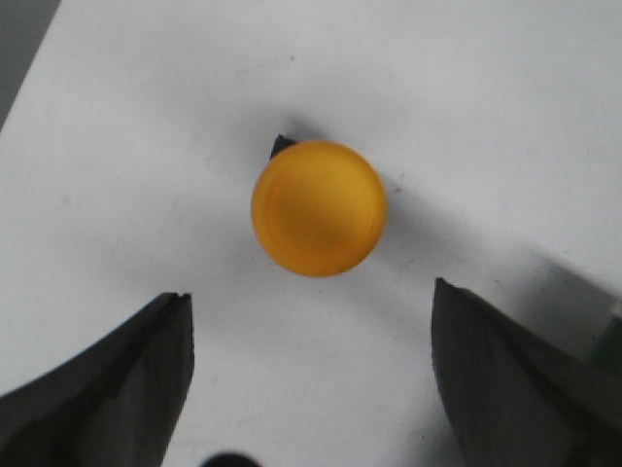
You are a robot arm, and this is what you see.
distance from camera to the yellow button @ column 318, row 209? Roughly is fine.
0.13 m

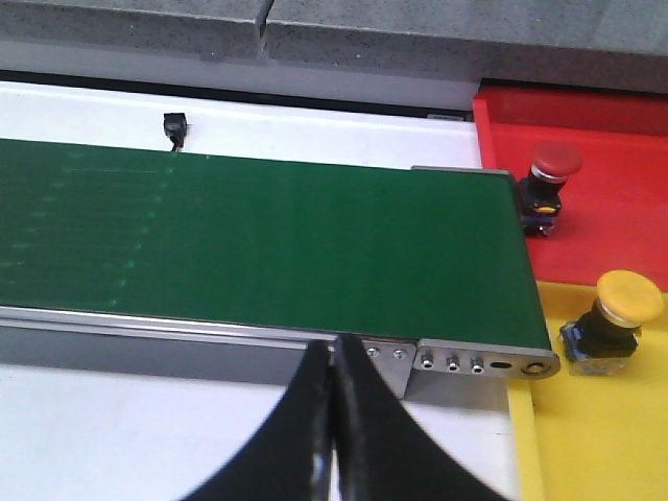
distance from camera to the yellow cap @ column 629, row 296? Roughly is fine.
0.31 m

